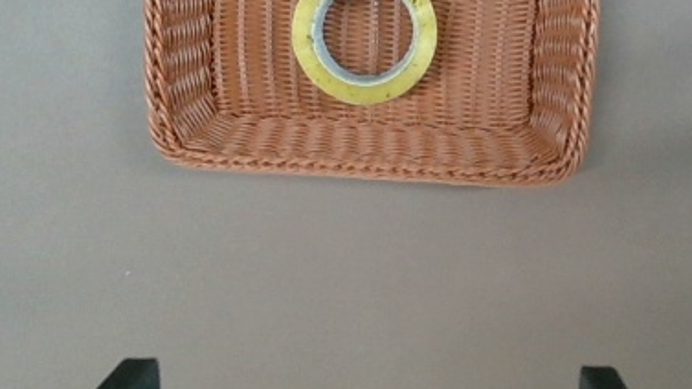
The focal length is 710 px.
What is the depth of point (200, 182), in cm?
62.6
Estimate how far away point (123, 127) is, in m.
0.618
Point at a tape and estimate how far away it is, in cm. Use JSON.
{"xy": [364, 33], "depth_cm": 60.2}
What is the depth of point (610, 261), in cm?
64.2
